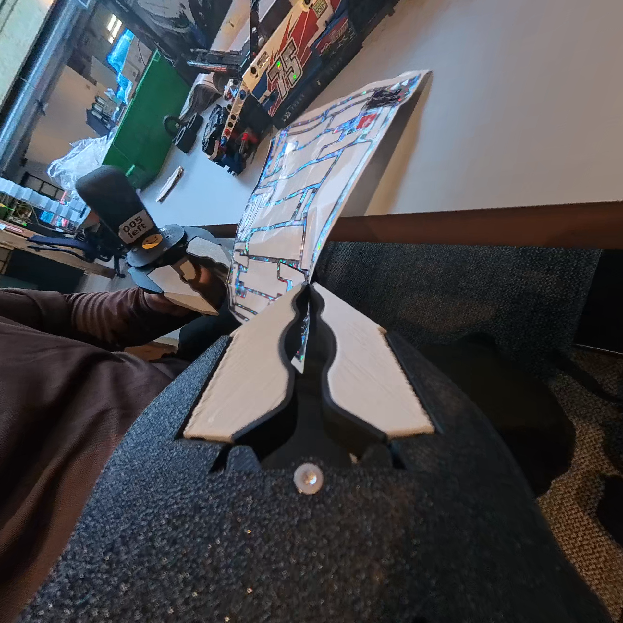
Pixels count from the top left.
Work out how far the table at (505, 118) is from the camera's viewpoint. (Unit: mm) Just the number. -> 116
In this picture, how far from the camera is the surface at (515, 274) in mm? Just the number. -> 677
the depth at the surface at (368, 444) in mm? Just the number. -> 67
how far away is the holographic sticker sheet at (303, 189) from the camera in this shot
(Unit: mm) Just the number. -> 190
Camera-to-surface at (192, 302) range in mm? Just the number. -> 259
I'd like the distance from the camera to the surface at (475, 103). (Unit: mm) Just the number. -> 129
Is the surface at (392, 417) out past 200 millimetres from the camera? Reply YES or NO. -> NO.
